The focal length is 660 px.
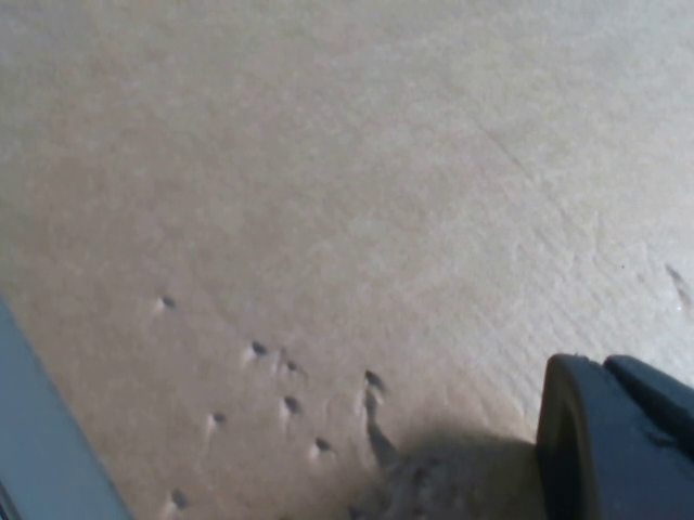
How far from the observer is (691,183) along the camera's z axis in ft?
0.68
